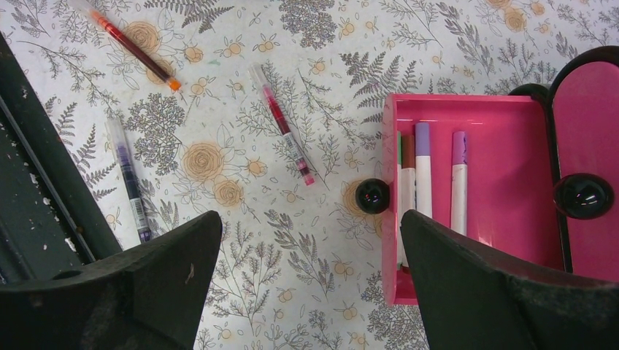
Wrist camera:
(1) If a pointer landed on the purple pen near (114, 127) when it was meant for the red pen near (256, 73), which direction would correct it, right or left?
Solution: Right.
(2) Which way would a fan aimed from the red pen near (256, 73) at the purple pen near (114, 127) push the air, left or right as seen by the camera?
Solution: Left.
